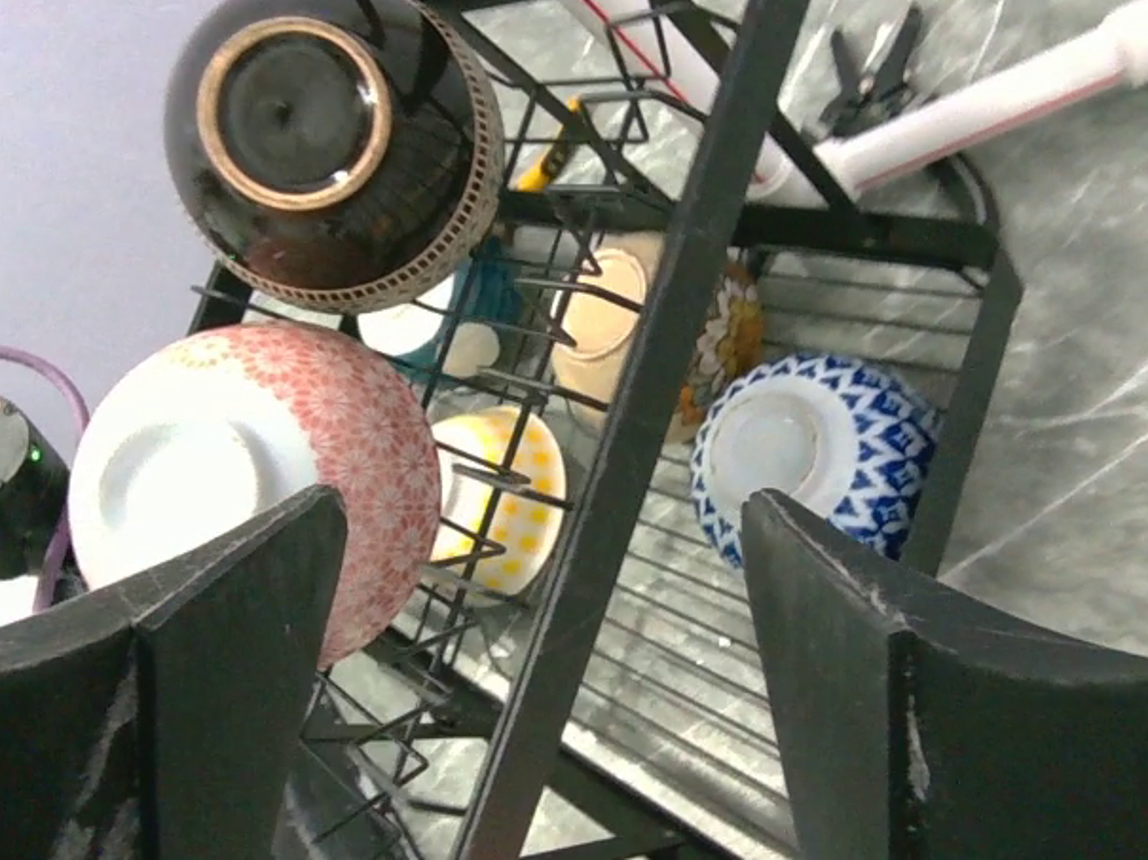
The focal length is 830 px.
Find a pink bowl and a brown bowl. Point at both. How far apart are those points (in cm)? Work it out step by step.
Pink bowl: at (260, 412), depth ≈ 22.2 cm
Brown bowl: at (333, 128), depth ≈ 22.2 cm
Offset across the image ≈ 7.9 cm
Depth offset = 22.2 − 22.2 = 0.0 cm
Straight-line distance = √(offset across the image² + depth offset²) = √(7.9² + 0.0²) = 7.9 cm
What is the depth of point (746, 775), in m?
0.383
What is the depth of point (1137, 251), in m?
0.343
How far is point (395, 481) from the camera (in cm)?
23.4
